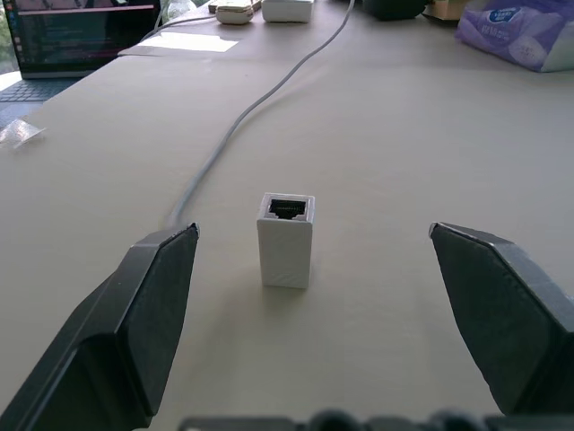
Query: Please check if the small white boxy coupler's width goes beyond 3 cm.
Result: Nope.
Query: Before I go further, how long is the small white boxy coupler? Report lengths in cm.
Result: 3.6 cm.
